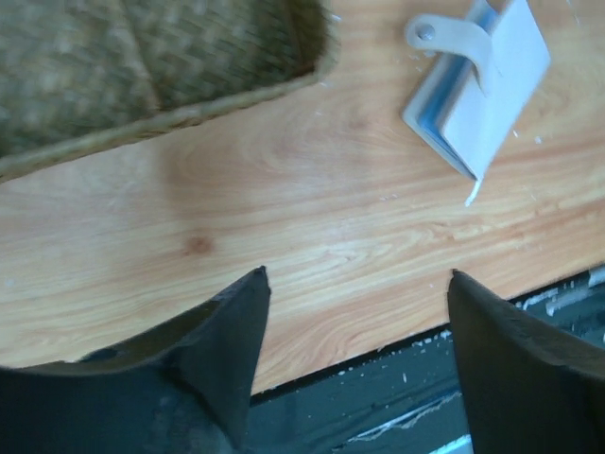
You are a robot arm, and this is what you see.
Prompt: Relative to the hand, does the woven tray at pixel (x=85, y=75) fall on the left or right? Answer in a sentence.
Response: To grasp the woven tray at pixel (x=85, y=75), the jaws have to slide left.

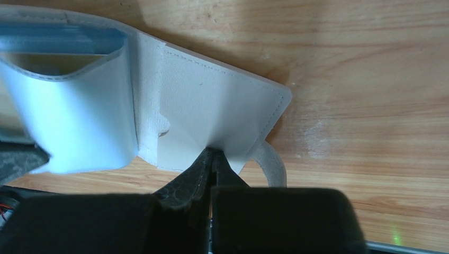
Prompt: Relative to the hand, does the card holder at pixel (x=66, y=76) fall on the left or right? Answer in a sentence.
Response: To grasp the card holder at pixel (x=66, y=76), the jaws have to slide left.

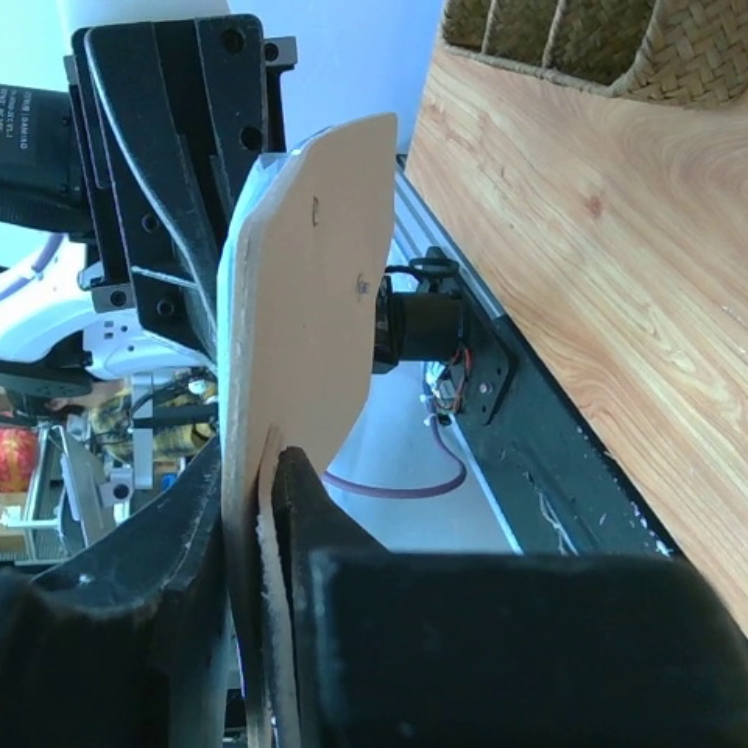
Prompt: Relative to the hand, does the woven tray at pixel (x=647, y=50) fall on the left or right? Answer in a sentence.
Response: To grasp the woven tray at pixel (x=647, y=50), the jaws have to slide right.

